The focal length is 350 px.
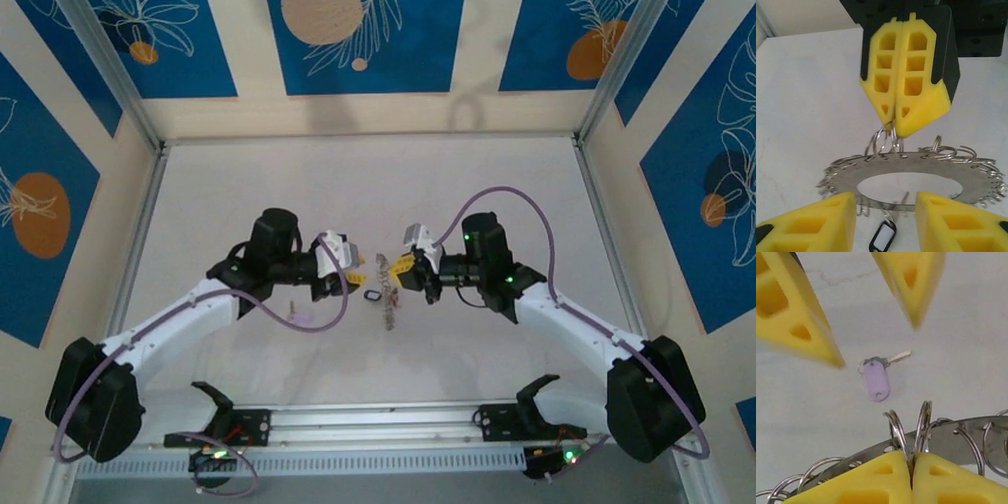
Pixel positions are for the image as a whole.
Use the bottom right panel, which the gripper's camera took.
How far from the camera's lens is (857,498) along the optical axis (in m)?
0.075

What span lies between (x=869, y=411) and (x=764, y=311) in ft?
0.748

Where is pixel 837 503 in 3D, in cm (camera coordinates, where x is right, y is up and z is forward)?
(-0.9, -2.5, 7.2)

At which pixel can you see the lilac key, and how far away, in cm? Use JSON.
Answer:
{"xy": [876, 382], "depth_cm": 35.2}

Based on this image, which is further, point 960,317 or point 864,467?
point 960,317

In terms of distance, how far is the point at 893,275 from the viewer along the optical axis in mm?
108

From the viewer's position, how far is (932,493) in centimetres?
7.1

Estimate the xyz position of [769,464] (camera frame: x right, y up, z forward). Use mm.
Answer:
(-99, -76, 320)

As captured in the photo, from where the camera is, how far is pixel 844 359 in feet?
1.258

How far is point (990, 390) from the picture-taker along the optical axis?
1.057ft

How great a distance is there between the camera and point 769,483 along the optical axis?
30.8cm

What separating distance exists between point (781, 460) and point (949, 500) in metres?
0.272

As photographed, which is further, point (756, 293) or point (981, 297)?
point (981, 297)

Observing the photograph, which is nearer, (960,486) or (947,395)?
(960,486)

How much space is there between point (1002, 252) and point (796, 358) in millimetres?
310

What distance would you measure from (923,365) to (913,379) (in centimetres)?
2.0

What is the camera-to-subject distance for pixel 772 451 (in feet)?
1.077

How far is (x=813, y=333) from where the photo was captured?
10.9 centimetres
